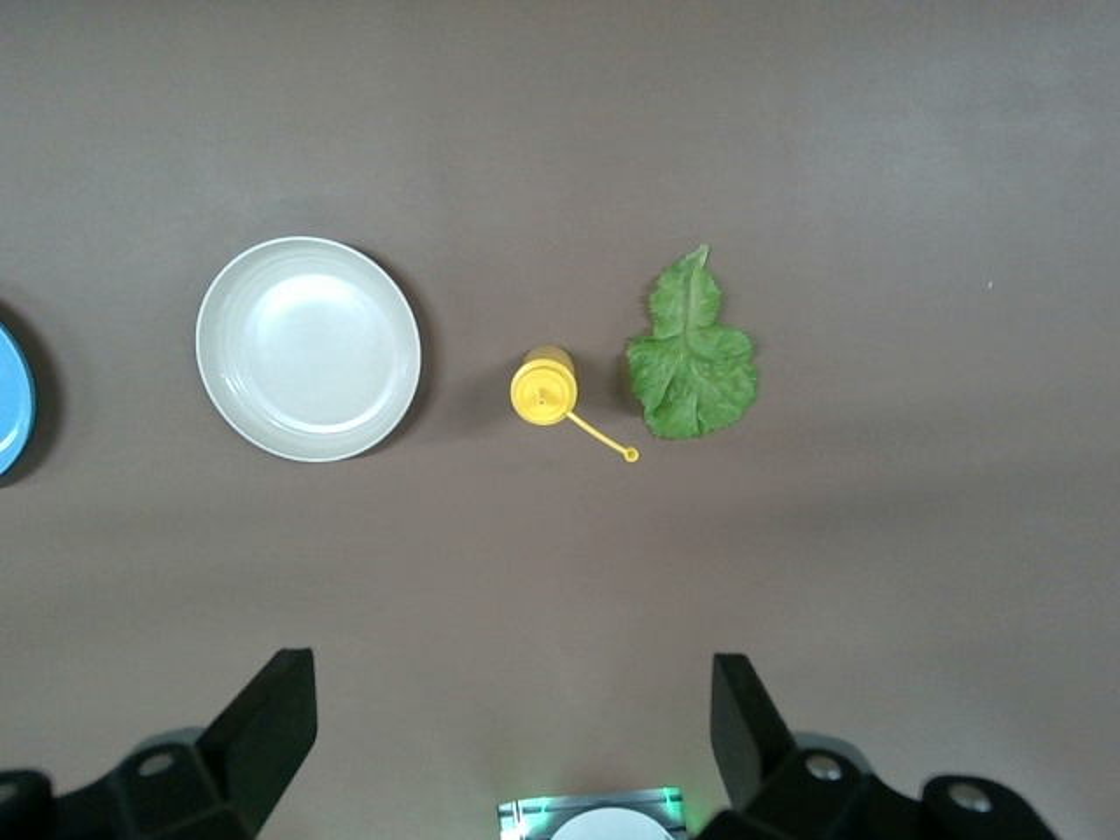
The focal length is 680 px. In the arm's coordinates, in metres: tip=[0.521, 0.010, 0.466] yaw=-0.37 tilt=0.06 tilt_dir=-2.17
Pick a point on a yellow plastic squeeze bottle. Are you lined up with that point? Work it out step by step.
Yellow plastic squeeze bottle: pixel (543, 389)
Going straight down, the gripper lands at: (554, 397)
Gap right in the picture ≈ -0.005 m
Gap up in the picture ≈ 0.028 m
Picture right, in the arm's axes = (cos(yaw), sin(yaw)) = (cos(-0.37), sin(-0.37)) = (0.932, -0.362)
Picture up, in the arm's axes = (-sin(yaw), cos(yaw)) = (0.362, 0.932)
Move = gap right × picture right + gap up × picture up = -0.005 × (0.932, -0.362) + 0.028 × (0.362, 0.932) = (0.005, 0.028) m
Target = tip + move = (0.521, 0.010) + (0.005, 0.028) = (0.526, 0.038) m
Distance to move = √(0.005² + 0.028²) = 0.028 m
Lined up (within 0.02 m)? 0.028 ≥ 0.02, so no
